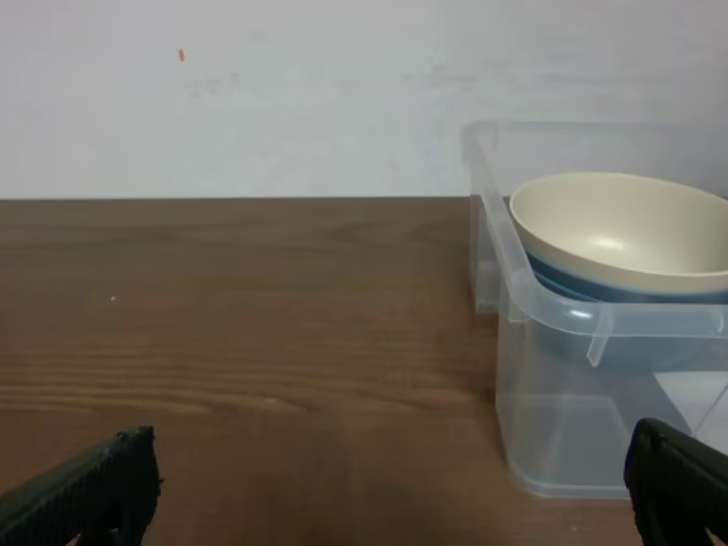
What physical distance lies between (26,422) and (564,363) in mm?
327

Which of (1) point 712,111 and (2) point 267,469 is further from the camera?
(1) point 712,111

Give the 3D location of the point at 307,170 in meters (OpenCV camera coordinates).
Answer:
(-0.069, -0.125, 0.602)

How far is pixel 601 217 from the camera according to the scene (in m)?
0.40

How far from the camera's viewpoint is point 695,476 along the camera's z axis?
0.07 metres

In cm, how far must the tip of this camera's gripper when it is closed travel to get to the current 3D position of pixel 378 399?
23.8

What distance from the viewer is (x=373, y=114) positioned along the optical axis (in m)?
0.56

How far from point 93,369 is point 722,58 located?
2.218 ft

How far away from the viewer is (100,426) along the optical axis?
315 mm

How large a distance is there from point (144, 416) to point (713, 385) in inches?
12.48

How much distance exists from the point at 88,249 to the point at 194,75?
8.63 inches

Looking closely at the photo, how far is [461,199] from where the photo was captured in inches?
23.93

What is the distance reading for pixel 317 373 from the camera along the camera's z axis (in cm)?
35.1

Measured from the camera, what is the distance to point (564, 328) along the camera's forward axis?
18.2cm

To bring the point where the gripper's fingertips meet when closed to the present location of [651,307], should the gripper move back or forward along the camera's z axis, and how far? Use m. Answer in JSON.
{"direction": "forward", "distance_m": 0.087}

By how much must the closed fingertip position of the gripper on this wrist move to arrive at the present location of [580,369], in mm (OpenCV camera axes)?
(87, 6, 106)

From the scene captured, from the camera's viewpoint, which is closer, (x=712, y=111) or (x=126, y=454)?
(x=126, y=454)

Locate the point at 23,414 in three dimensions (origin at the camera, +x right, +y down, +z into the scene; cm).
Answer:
(-22.1, 9.2, 32.5)

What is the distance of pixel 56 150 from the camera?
0.60m

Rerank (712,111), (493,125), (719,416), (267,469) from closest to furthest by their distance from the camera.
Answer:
(719,416)
(267,469)
(493,125)
(712,111)

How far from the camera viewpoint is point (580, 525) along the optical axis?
248 millimetres

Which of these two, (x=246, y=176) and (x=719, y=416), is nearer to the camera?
(x=719, y=416)

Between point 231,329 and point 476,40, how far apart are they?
38.9 cm

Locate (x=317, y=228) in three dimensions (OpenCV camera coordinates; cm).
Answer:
(-5.0, -4.9, 54.5)

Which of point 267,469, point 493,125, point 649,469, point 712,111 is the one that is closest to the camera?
point 649,469

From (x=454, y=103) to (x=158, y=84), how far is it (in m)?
0.33

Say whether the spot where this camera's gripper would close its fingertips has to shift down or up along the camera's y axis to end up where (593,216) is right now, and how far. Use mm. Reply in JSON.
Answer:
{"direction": "up", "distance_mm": 81}
